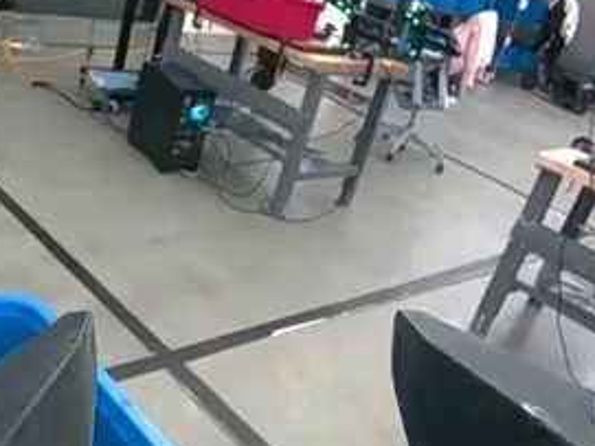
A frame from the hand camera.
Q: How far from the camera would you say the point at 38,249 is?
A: Somewhere near 2.82m.
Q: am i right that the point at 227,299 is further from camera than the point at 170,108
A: no
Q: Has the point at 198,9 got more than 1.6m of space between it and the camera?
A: yes
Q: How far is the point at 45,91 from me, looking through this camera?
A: It's roughly 4.56m from the lens.
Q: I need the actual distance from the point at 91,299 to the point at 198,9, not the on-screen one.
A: Roughly 1.78m.
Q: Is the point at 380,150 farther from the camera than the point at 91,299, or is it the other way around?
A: The point at 380,150 lies farther out.
